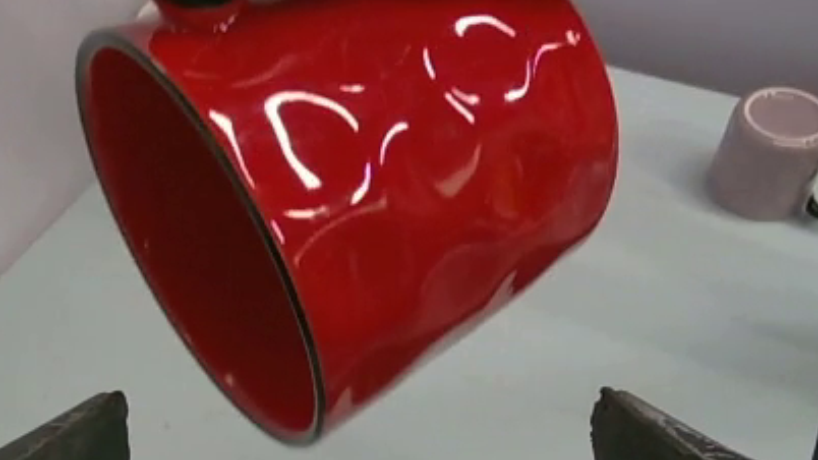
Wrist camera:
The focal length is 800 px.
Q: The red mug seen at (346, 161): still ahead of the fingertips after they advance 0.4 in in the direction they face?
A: Yes.
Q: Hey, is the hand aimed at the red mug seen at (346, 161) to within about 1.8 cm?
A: No.
